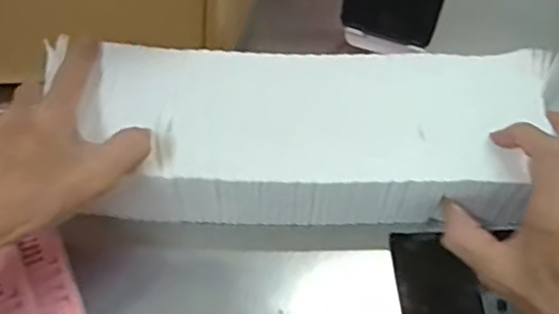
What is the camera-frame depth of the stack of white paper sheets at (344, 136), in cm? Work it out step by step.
Edge pixels: (79, 123), (548, 129)
Actual size parallel to the image plane: about 32.3 cm
Size in pixels = sqrt((548 - 79)^2 + (129 - 123)^2) = 469 px
Focal length: about 600 px
Distance = focal length * actual size / size in pixels = 600 * 32.3 / 469 = 41.3 cm
